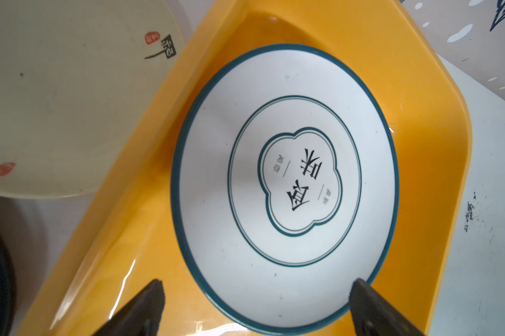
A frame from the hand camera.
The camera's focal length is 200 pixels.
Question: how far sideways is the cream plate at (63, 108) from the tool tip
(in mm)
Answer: Roughly 121 millimeters to the left for the cream plate at (63, 108).

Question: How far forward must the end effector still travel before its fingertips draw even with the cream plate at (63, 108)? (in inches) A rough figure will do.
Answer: Roughly 3 inches ahead of the tips.

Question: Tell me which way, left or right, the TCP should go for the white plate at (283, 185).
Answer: Going by the photo, right.

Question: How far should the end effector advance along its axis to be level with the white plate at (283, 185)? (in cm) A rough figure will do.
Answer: Roughly 7 centimeters.

